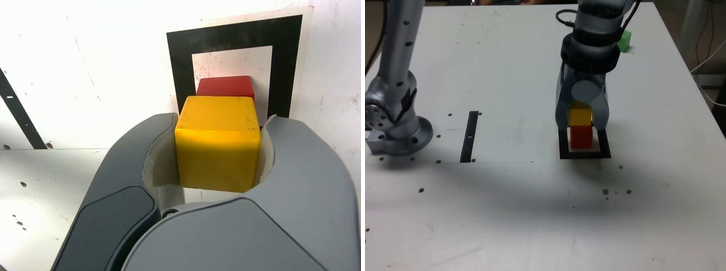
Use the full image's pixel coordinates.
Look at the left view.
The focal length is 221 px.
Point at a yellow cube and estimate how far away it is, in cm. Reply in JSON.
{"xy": [217, 142], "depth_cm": 10.1}
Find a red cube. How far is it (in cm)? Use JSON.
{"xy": [225, 86], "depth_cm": 16.3}
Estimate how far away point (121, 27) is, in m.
0.175
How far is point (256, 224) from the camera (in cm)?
5.6
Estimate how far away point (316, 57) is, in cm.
16.4
